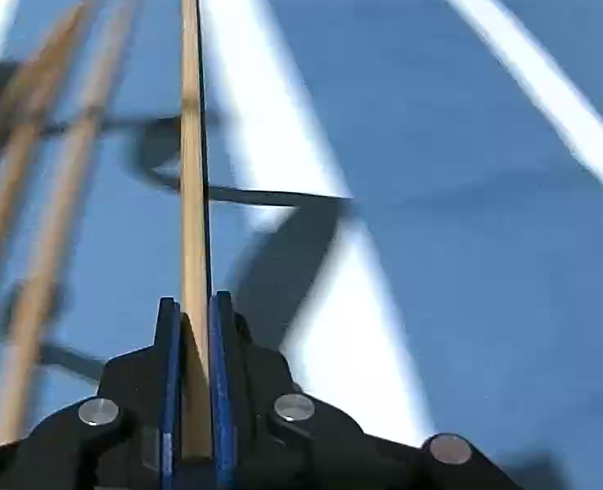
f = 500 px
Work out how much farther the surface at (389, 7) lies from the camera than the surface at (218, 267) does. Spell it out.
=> nine centimetres
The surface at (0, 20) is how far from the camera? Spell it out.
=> twenty-one centimetres
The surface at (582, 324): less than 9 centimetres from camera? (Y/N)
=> N
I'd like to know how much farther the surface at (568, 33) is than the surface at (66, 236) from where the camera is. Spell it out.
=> nine centimetres
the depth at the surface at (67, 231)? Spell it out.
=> fifteen centimetres
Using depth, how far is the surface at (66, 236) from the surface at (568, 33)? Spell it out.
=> twenty-six centimetres
